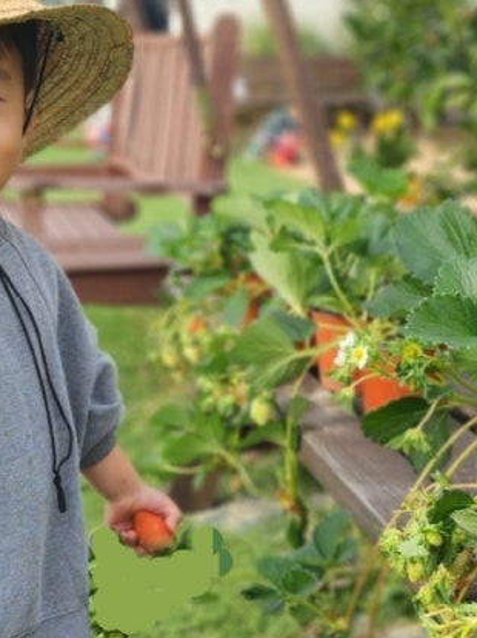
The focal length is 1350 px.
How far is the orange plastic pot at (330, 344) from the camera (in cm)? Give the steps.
Endpoints: (327, 313), (330, 385)
Physical size ≈ 9.2 cm
Size in pixels = √((330 - 327)² + (385 - 313)²) = 72 px
Distance = focal length · physical size / size in pixels = 1350 · 9.2 / 72 = 172.5 cm
